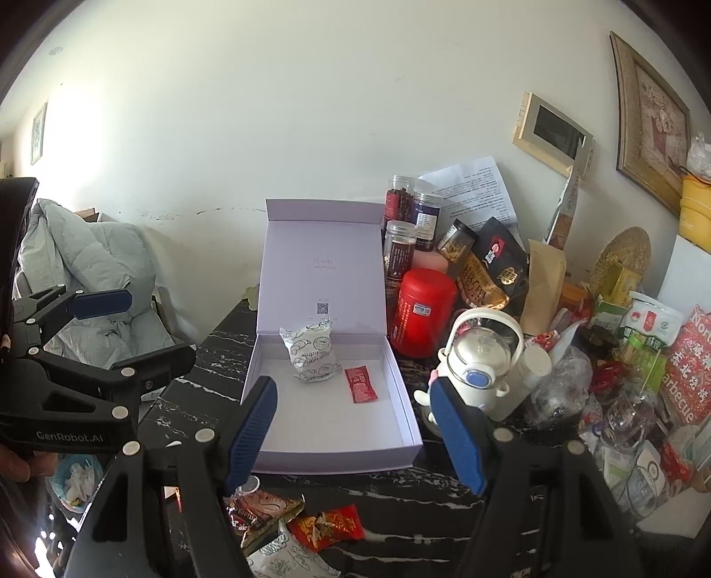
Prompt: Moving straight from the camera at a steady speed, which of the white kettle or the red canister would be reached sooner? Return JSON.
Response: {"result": "the white kettle"}

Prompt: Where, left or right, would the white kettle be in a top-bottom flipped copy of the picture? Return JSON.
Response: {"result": "right"}

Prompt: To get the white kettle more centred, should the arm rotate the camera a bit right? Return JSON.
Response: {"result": "yes"}

